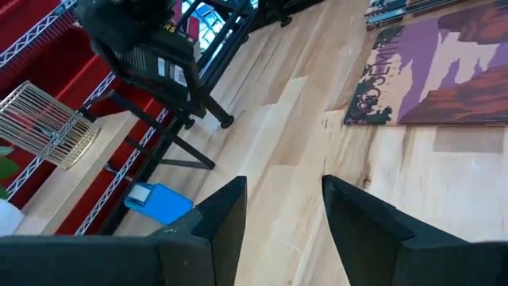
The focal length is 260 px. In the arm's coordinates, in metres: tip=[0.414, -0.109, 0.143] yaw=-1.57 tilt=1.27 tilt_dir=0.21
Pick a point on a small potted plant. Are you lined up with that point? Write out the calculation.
Small potted plant: at (11, 214)
Where the gripper would land, going straight down: below the image
Gap right in the image: about -0.411 m
Gap up in the image: about 0.134 m
Image right, in the arm's axes = (cos(yaw), sin(yaw)) = (cos(-1.57), sin(-1.57)) = (0.001, -1.000)
Image up, in the arm's axes = (-sin(yaw), cos(yaw)) = (1.000, 0.001)
Move = gap right * image right + gap up * image up = -0.411 * (0.001, -1.000) + 0.134 * (1.000, 0.001) = (0.134, 0.411) m
New position = tip + move = (0.414, -0.109) + (0.134, 0.411) = (0.548, 0.302) m
Distance to move = sqrt(0.134^2 + 0.411^2) = 0.432 m
Lined up (within 0.02 m)? 0.432 >= 0.02, so no
